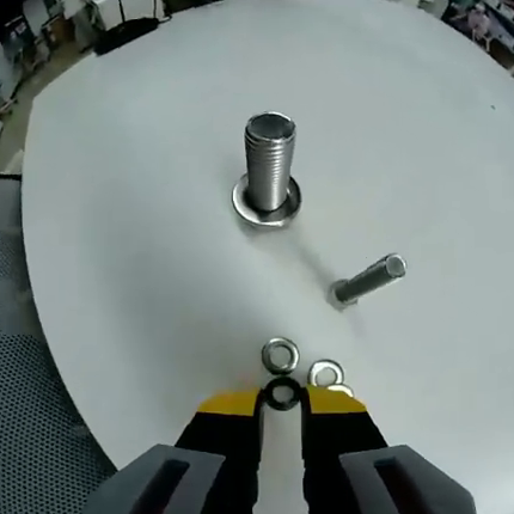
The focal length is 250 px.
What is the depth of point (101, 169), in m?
0.149
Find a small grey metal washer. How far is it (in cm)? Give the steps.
Location: (277, 343)
Edge pixels: (262, 356), (299, 356)
Apparent size = 299 − 262 = 37 px
Real size ≈ 1.9 cm
Depth = focal length × real size ÷ apparent size = 250 × 1.9 ÷ 37 = 12.8 cm
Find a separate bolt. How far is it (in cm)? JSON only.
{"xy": [389, 270], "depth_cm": 7.6}
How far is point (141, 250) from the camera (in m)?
0.135
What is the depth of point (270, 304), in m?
0.131
